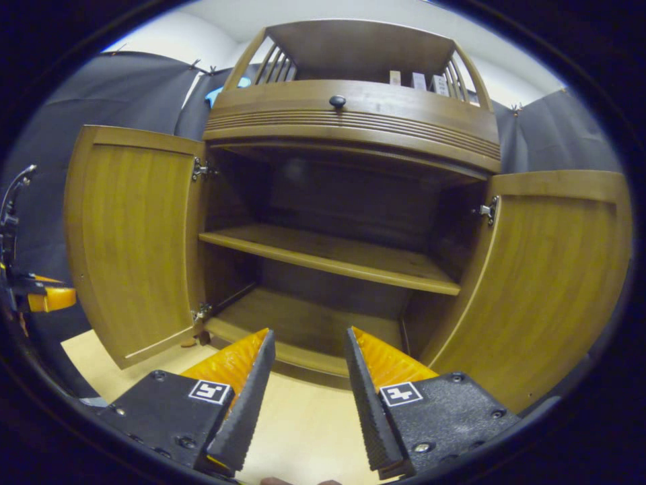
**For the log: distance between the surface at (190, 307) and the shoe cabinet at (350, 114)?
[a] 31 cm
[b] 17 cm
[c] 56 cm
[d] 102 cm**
[c] 56 cm

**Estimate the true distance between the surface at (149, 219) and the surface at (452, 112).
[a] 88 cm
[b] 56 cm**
[b] 56 cm

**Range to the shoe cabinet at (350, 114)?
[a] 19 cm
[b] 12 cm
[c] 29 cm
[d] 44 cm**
[c] 29 cm

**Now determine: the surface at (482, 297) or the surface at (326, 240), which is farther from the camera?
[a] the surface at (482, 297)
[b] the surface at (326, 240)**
[b] the surface at (326, 240)

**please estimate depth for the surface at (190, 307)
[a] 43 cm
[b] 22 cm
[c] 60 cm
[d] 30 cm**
[a] 43 cm

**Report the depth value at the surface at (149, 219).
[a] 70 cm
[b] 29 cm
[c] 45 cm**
[b] 29 cm

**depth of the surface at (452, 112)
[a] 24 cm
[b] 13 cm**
[a] 24 cm

